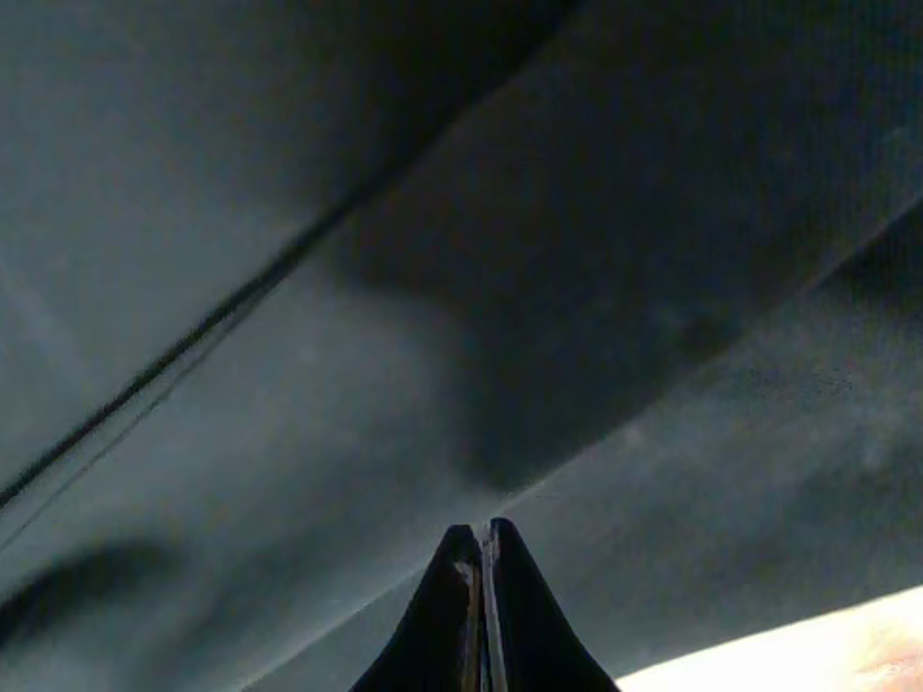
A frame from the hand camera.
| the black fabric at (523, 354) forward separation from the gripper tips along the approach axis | 0.03 m |
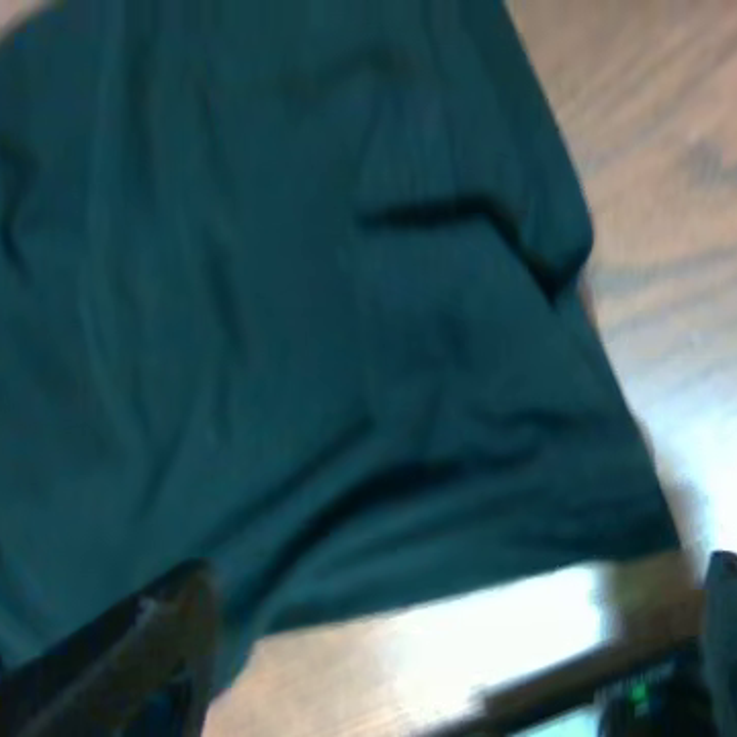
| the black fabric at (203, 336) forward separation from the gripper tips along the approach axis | 0.27 m |
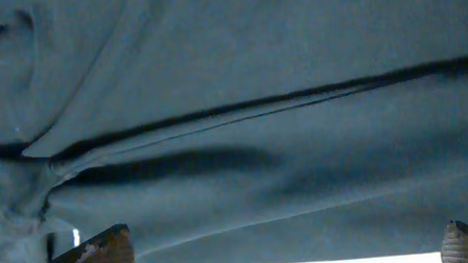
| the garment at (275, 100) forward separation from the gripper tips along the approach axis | 0.13 m |
